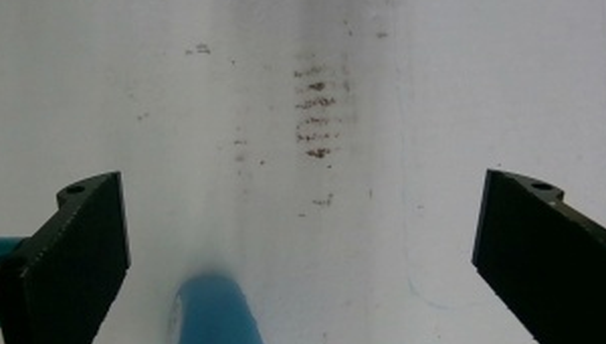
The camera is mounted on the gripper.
[request] How far away from the viewer does point 510,342 sit?
[reply] 13.8 in
[request] Is point 43,146 farther from the camera than point 471,270? (yes/no)
[reply] No
[request] Depth to point 281,29, please.
[reply] 11.6 in
[request] What depth does the camera see point 415,334 at?
[reply] 12.9 in
